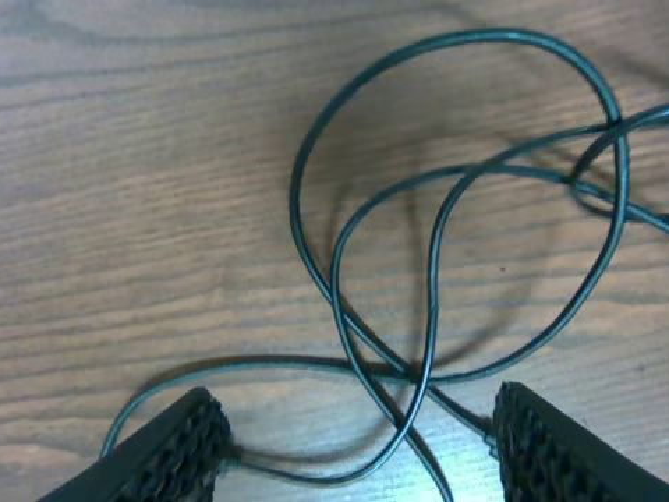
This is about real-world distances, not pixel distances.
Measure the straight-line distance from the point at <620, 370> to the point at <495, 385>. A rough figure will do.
6 centimeters
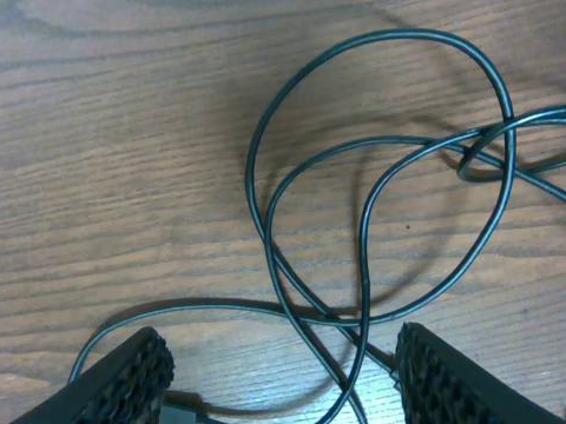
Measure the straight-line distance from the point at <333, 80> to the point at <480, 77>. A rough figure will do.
9 centimeters
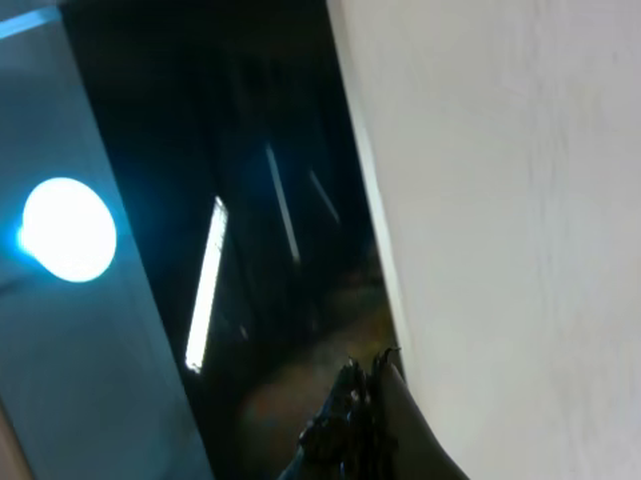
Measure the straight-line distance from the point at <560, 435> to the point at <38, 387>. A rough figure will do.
113 centimeters
